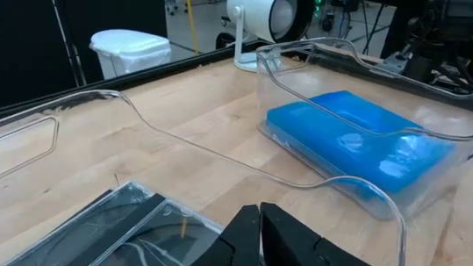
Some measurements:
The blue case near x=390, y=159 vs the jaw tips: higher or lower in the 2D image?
higher
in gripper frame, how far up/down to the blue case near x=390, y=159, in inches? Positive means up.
-1.7
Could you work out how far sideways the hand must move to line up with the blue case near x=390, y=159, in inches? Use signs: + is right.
6.2
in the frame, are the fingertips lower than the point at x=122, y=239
no
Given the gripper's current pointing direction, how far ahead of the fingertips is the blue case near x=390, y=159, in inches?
7.2
